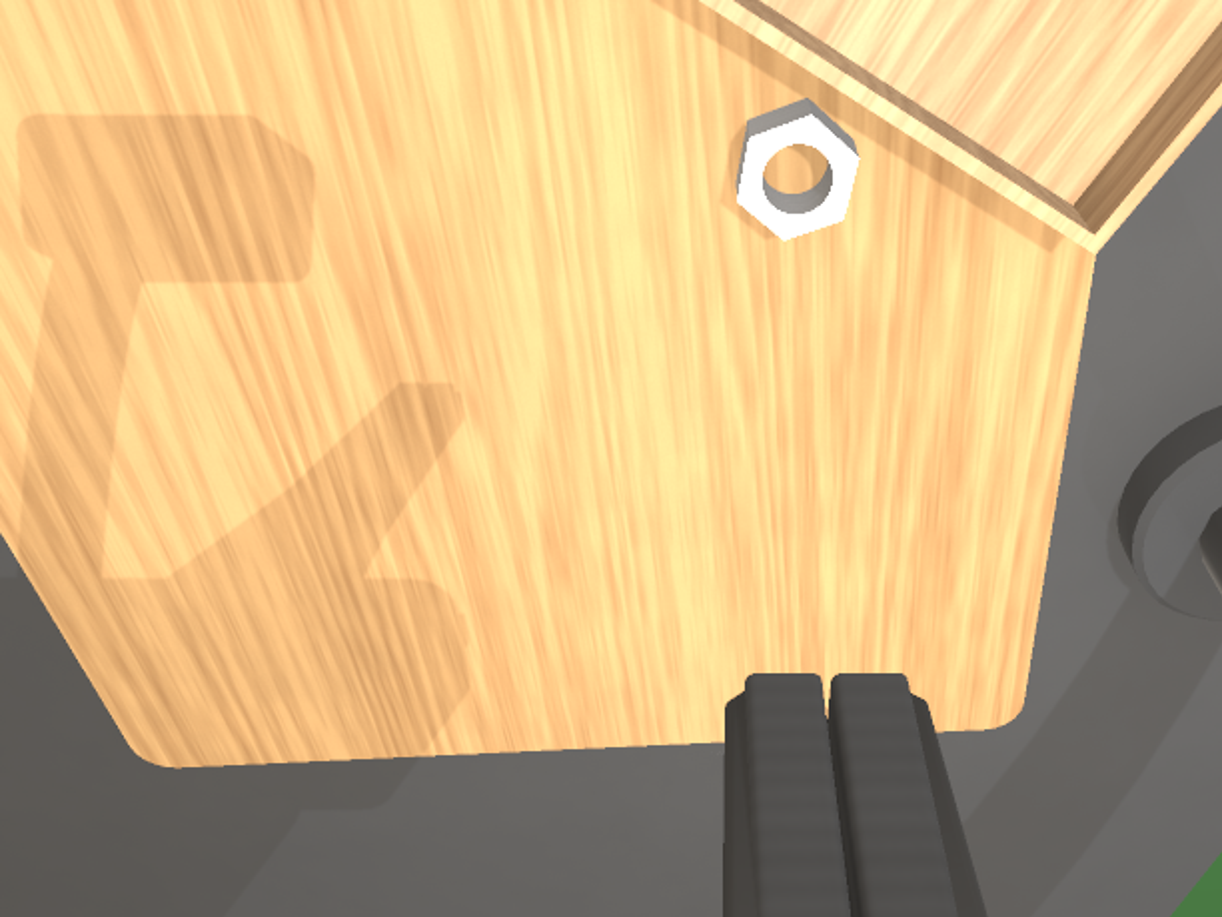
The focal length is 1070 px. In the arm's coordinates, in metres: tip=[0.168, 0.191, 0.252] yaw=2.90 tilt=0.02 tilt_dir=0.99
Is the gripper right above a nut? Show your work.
Nut: pixel (813, 200)
Spot straight below the gripper: (745, 17)
Offset right in the image: about 0.021 m
Offset up in the image: about -0.048 m
Image right, in the arm's axes = (cos(yaw), sin(yaw)) = (cos(2.90), sin(2.90)) = (-0.971, 0.239)
Image up, in the arm's axes = (-sin(yaw), cos(yaw)) = (-0.239, -0.971)
Move = offset right * image right + offset up * image up = 0.021 * (-0.971, 0.239) + (-0.048) * (-0.239, -0.971) = (-0.009, 0.052) m
Target = tip + move = (0.168, 0.191) + (-0.009, 0.052) = (0.159, 0.243) m
Length of the move = sqrt((-0.009)^2 + 0.052^2) = 0.053 m
Lined up (within 0.02 m)? 0.053 >= 0.02, so no
